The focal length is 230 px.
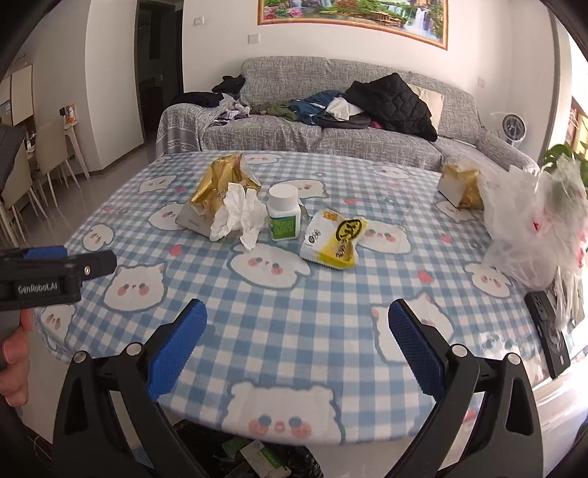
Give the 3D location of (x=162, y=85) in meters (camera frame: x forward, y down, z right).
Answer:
(2.506, -2.469, -2.205)

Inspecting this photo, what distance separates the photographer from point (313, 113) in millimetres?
1112

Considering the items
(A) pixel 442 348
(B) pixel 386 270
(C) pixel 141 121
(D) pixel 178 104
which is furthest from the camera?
(C) pixel 141 121

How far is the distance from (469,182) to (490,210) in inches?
5.07

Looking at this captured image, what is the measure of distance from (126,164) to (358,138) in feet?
8.723

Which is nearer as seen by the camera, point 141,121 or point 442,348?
point 442,348

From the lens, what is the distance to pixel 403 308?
9.4 centimetres

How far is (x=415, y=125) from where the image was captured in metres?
1.099

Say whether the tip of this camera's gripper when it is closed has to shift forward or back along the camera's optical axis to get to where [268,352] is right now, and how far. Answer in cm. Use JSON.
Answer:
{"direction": "forward", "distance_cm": 6.5}

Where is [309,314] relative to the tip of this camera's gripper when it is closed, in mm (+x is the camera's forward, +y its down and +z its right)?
(99, 42, 9)

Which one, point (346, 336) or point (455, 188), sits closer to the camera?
point (346, 336)

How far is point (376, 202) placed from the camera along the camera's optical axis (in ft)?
1.342

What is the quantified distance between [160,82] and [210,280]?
4014 millimetres

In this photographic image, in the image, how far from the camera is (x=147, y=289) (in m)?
0.234

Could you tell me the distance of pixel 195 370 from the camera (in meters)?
0.170

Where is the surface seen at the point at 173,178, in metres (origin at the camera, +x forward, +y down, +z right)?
(0.470, -0.147, -0.304)

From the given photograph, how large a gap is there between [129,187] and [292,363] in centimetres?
55.5

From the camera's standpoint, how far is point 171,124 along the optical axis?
983mm

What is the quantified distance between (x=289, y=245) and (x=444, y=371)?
263 mm

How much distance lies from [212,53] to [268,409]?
7.318 feet

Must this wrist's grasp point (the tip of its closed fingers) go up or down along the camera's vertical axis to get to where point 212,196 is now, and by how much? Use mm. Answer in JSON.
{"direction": "up", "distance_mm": 97}

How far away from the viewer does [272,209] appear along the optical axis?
28.7cm

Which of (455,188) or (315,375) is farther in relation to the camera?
(455,188)

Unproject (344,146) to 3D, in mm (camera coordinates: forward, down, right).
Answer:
(1016, -450, 217)

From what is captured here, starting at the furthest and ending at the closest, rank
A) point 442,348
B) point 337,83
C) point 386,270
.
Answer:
1. point 337,83
2. point 386,270
3. point 442,348

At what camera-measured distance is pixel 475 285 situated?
0.254m

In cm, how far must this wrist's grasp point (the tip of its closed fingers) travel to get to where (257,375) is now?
10.4
